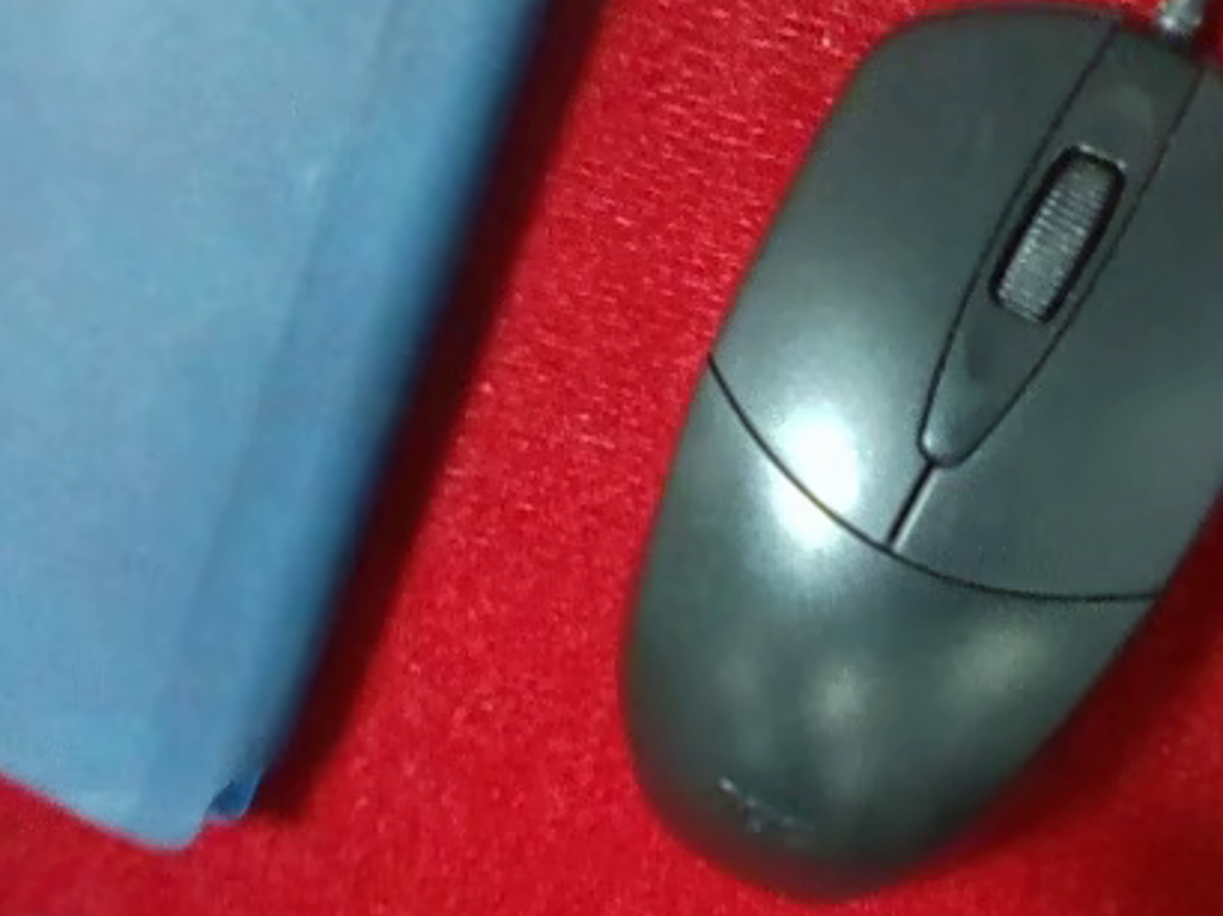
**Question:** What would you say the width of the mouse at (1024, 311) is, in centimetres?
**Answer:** around 5.5 cm

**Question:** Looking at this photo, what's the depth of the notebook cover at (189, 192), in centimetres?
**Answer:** around 21.8 cm

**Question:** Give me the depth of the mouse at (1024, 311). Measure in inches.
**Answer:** around 7.4 in

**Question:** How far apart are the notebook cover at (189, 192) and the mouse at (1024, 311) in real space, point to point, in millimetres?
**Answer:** around 101 mm

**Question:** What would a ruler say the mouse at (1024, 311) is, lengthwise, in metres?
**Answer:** around 0.105 m

